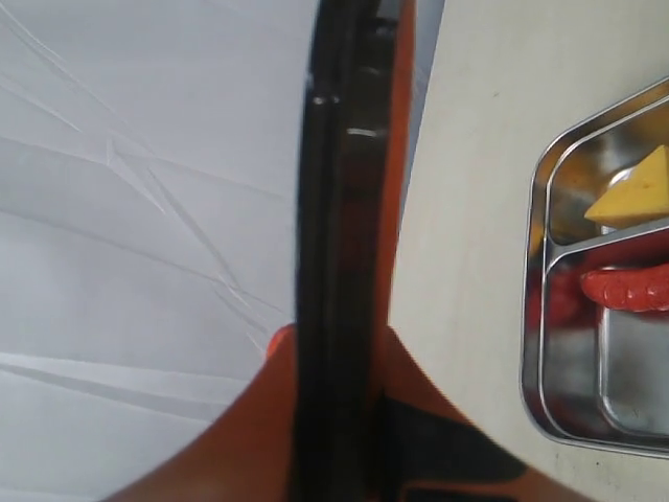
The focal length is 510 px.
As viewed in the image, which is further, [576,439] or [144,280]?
[144,280]

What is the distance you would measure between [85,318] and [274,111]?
1.231 ft

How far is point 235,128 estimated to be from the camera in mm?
728

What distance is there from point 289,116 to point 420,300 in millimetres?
334

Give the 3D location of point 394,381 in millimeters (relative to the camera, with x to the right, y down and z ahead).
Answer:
(11, 27, 89)

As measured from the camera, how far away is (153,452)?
630 mm

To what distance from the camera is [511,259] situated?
50.4 centimetres

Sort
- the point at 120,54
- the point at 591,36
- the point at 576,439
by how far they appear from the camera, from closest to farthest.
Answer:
1. the point at 576,439
2. the point at 591,36
3. the point at 120,54

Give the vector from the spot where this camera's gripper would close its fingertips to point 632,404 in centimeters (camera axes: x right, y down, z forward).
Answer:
(19.7, 8.5, 22.4)

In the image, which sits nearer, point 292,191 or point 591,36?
point 591,36

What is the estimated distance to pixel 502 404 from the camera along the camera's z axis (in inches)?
17.92

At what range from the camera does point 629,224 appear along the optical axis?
1.173ft

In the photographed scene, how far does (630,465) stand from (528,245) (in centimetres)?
15.8

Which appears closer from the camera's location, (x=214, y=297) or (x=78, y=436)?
(x=78, y=436)

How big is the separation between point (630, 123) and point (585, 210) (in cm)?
7.3

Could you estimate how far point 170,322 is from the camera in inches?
25.93

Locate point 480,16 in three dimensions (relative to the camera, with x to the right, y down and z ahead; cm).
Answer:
(20.8, -30.0, 73.5)

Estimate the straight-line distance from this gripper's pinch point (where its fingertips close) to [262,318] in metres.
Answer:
0.608

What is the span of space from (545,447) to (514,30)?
0.474m

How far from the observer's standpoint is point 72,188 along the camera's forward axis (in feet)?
2.077

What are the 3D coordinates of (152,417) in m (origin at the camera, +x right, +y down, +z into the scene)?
(-0.221, 0.232, 0.635)

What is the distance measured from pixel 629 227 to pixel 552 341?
9.5cm

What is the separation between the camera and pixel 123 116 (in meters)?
0.669

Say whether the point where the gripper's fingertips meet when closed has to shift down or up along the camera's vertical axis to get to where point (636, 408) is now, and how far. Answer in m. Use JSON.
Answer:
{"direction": "down", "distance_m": 0.086}

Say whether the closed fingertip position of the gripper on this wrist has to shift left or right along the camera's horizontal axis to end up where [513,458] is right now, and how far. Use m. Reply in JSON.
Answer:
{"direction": "right", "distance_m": 0.022}

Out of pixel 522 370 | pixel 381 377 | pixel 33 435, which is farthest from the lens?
pixel 33 435

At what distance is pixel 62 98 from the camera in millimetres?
644
